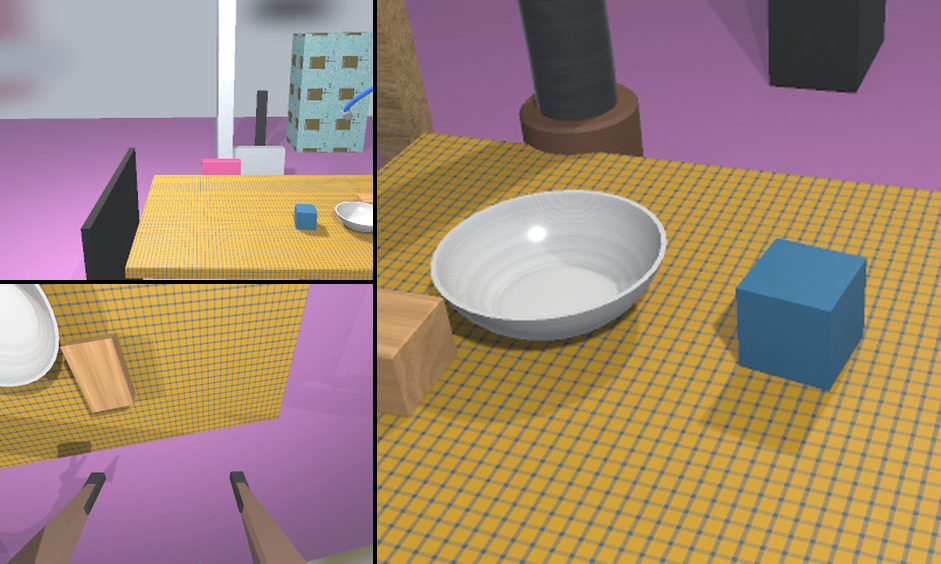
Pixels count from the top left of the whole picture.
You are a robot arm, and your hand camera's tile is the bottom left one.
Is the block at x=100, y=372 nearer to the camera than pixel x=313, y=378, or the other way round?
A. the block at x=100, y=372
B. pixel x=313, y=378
A. the block at x=100, y=372
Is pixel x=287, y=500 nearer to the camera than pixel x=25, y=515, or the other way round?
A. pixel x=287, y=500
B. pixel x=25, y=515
B. pixel x=25, y=515
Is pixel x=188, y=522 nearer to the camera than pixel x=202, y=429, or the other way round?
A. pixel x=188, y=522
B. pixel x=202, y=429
B. pixel x=202, y=429
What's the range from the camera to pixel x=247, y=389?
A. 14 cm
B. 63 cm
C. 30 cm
C. 30 cm
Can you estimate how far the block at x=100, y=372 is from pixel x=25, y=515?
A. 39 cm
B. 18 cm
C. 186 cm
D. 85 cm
C. 186 cm
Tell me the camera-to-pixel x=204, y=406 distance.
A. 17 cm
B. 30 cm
B. 30 cm
